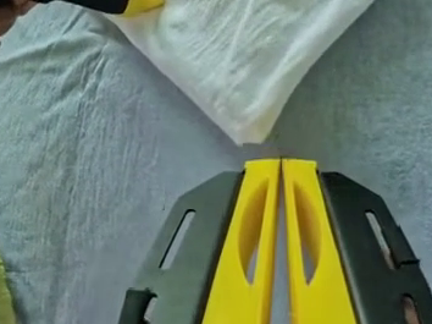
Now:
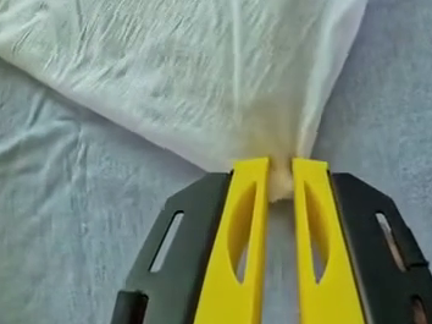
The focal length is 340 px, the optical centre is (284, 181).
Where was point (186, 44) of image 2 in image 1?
out of view
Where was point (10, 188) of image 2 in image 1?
[34, 83]
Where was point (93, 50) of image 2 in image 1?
out of view
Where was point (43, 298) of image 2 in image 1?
[33, 187]
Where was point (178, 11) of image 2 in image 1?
out of view
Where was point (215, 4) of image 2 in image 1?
out of view
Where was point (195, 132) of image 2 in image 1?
[194, 67]
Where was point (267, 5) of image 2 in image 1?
out of view
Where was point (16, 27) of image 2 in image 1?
out of view
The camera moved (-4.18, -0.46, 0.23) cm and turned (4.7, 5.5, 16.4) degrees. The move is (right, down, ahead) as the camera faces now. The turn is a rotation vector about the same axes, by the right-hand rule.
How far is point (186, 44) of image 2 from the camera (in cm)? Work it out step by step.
Same point in image 1: out of view, so can't triangulate
Depth by eye: about 23.1 cm
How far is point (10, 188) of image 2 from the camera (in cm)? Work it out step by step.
Same point in image 1: (34, 83)
Lens distortion: too large to triangulate
Depth by eye: about 28.9 cm
